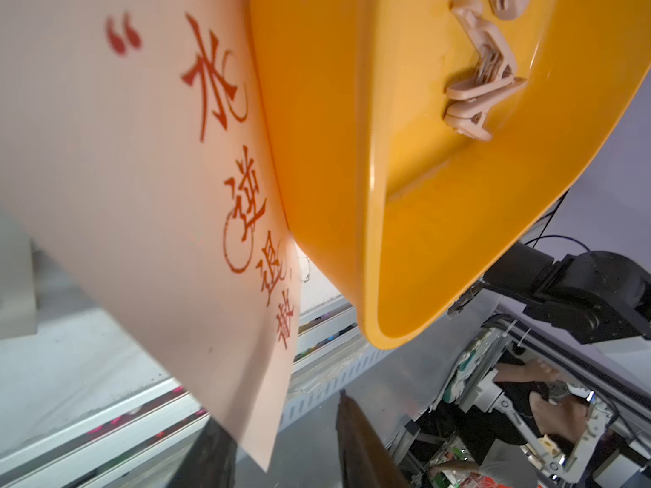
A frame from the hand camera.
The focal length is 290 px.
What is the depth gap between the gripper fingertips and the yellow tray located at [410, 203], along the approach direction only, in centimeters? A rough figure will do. 12cm.
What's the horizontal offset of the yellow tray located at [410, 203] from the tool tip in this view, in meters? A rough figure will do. Right by 0.08m.
